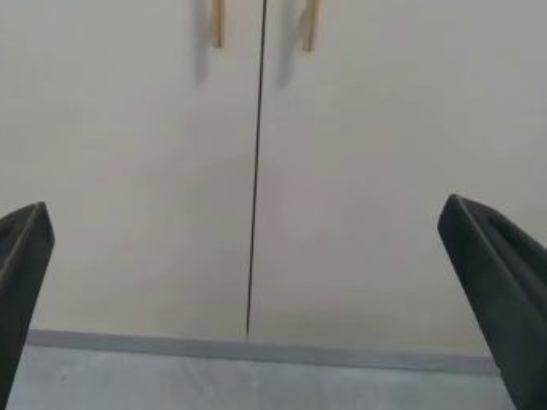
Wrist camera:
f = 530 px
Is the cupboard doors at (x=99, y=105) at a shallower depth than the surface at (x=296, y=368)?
Yes.
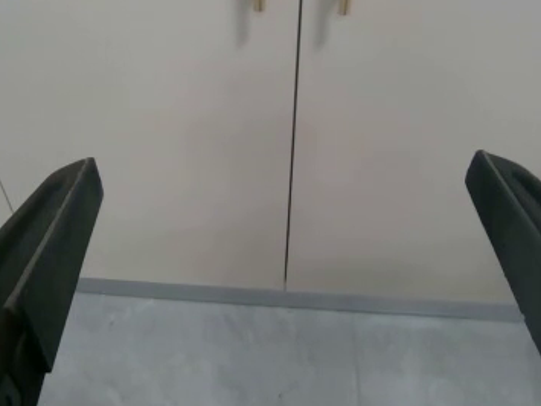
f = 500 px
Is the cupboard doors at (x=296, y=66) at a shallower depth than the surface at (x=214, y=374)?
Yes.
